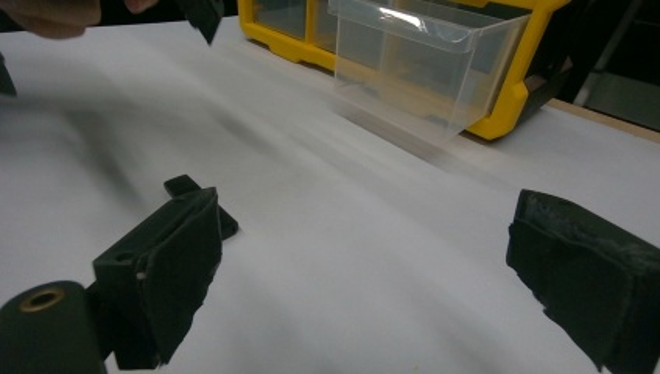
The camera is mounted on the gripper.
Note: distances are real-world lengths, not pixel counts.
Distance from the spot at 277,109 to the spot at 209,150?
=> around 89 mm
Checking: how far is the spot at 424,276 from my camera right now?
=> around 176 mm
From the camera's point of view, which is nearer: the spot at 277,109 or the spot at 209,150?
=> the spot at 209,150
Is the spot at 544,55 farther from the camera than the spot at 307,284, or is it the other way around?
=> the spot at 544,55
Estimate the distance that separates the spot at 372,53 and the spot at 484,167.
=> around 125 mm
